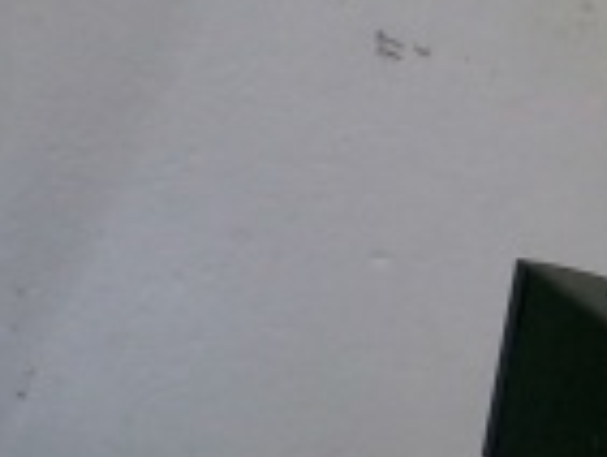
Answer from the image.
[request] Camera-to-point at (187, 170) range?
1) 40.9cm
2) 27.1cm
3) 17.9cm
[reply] 2) 27.1cm
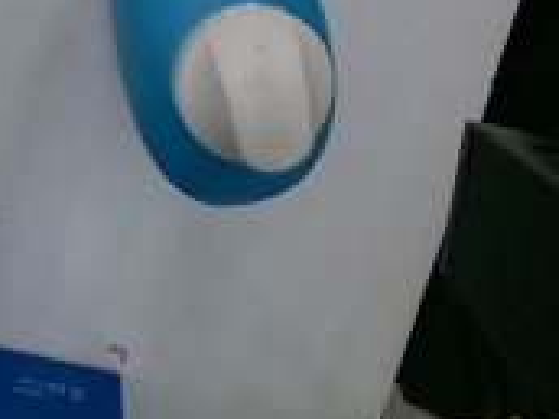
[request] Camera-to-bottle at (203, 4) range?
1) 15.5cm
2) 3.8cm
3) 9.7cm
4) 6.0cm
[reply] 1) 15.5cm
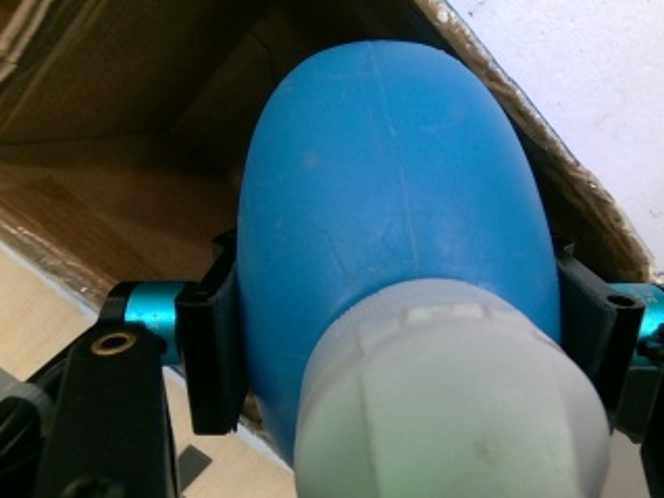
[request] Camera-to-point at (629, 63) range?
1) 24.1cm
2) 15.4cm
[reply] 1) 24.1cm
